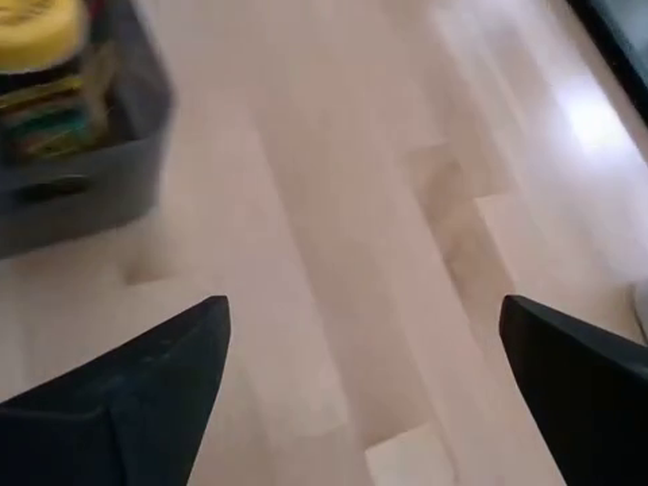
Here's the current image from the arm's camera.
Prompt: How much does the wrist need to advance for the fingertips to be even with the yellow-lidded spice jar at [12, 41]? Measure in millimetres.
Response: The yellow-lidded spice jar at [12, 41]: 50 mm.

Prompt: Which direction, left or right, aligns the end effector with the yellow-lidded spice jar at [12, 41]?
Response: Left, no doubt.

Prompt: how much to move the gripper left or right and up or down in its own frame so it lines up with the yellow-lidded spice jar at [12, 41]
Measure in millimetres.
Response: Move 108 mm left and 67 mm up.

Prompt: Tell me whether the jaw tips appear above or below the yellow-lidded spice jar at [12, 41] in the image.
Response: The jaw tips appear below the yellow-lidded spice jar at [12, 41] in the image.

